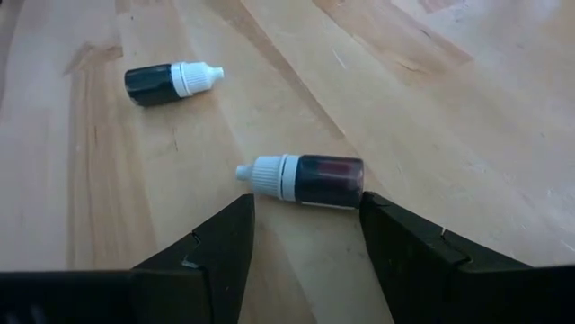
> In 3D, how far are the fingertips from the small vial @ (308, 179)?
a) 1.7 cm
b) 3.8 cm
b
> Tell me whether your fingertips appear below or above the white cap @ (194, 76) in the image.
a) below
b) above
a
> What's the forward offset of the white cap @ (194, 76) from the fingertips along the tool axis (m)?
0.005 m
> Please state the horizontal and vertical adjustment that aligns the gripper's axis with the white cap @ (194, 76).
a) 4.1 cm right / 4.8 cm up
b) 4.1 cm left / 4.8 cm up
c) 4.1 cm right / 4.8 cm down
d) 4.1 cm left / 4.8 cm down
b
